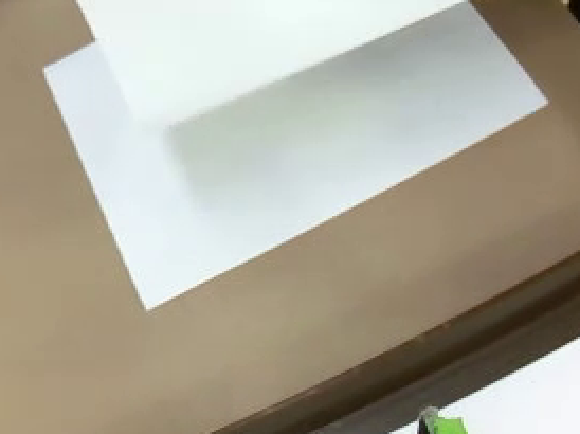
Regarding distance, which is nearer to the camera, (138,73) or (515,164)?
(138,73)

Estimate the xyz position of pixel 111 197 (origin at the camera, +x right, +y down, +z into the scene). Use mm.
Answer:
(-118, -13, 495)

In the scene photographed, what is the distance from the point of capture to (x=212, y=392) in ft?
1.45

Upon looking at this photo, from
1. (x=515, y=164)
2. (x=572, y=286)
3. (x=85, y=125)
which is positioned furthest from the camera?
(x=85, y=125)

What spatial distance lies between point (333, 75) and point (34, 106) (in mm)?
215

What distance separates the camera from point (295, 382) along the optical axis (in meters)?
0.44

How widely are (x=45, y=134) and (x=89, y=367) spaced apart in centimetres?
17.3

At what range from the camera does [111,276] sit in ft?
1.56

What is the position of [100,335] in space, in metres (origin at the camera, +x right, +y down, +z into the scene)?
(-0.117, 0.075, 0.462)

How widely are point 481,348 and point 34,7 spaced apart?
41.5 cm

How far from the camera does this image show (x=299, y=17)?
350 millimetres

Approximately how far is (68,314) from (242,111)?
0.580 ft

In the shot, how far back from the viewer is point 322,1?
35.0cm

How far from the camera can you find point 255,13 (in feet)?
1.14

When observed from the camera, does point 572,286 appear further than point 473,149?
No

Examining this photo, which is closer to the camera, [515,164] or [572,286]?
[572,286]

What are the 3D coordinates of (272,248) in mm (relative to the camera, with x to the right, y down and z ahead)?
(-11, 20, 472)

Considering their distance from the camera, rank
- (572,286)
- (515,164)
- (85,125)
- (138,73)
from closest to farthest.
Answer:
(138,73) → (572,286) → (515,164) → (85,125)

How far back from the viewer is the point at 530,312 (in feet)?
1.42

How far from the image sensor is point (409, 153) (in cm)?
48.7

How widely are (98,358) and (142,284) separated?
5.4 centimetres

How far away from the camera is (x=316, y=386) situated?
430mm

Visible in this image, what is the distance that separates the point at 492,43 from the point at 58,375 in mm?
365
